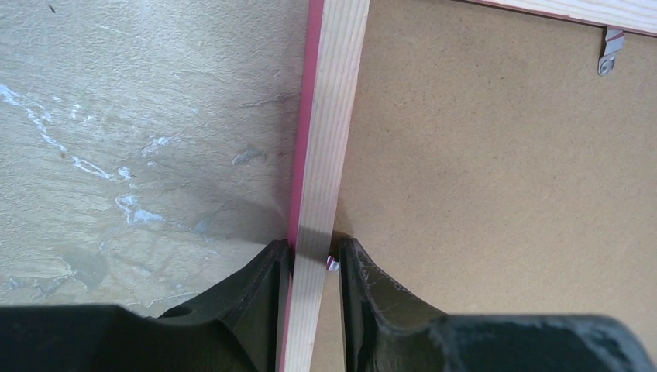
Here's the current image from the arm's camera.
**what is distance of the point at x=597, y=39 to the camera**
Somewhere near 13.6 centimetres.

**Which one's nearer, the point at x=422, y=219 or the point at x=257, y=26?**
The point at x=257, y=26 is nearer.

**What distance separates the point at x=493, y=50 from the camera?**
Roughly 12.9 centimetres from the viewpoint.

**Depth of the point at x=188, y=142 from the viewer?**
Estimated at 12.1 centimetres.

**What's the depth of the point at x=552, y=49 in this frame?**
Looks like 13.4 centimetres.

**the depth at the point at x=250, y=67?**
About 11.4 centimetres from the camera.

